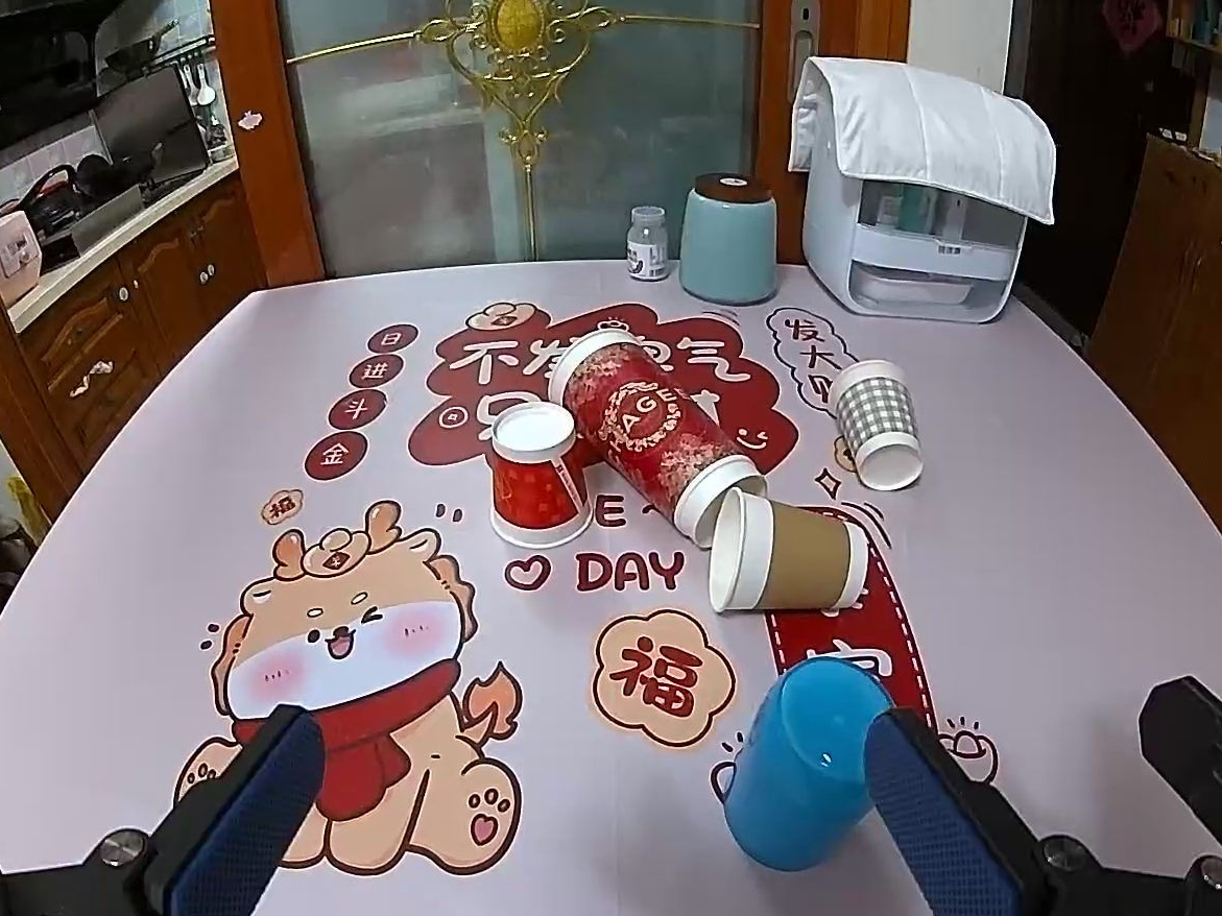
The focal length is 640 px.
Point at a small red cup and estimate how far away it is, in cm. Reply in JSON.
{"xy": [534, 492], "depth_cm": 40.8}
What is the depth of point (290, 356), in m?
0.651
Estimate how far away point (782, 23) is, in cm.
57.6
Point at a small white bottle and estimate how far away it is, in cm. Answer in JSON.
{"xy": [646, 242], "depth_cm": 70.8}
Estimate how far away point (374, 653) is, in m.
0.378
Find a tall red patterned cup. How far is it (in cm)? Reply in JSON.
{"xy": [656, 437], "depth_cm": 41.5}
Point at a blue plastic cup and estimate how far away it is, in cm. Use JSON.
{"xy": [800, 774], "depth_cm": 22.4}
